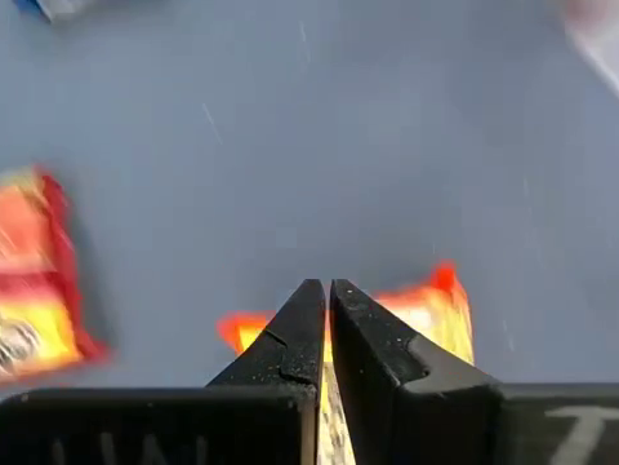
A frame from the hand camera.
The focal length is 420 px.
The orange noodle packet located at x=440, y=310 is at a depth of 7.3 in.
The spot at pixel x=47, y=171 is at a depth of 9.9 in.
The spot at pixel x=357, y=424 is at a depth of 3.1 in.
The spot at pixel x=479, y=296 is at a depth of 8.6 in.
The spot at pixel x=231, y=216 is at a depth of 9.3 in.
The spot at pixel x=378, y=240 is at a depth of 8.9 in.
